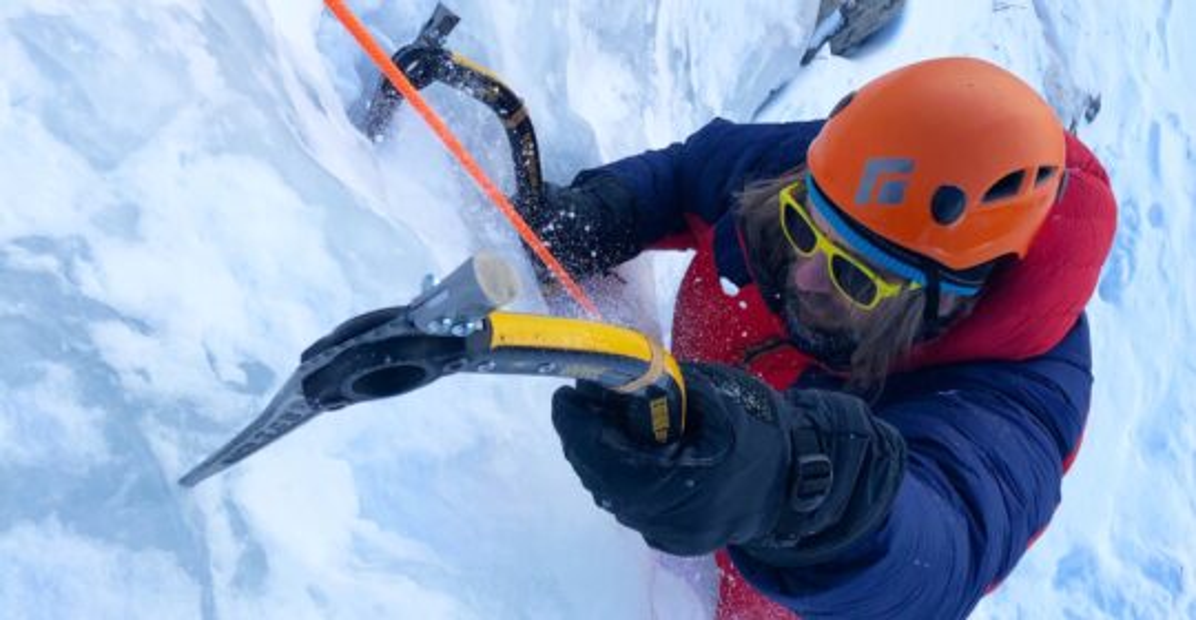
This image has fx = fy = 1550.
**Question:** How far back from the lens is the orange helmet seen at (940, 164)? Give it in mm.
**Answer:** Roughly 1497 mm.

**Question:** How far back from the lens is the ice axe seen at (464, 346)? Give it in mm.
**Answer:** Roughly 1057 mm.

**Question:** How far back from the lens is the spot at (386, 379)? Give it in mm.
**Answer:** Roughly 1067 mm.

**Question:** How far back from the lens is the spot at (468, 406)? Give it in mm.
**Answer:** Roughly 1570 mm.

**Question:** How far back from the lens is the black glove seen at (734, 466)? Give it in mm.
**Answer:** Roughly 1182 mm.

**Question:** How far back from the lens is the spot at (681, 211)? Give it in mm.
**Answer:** Roughly 2092 mm.

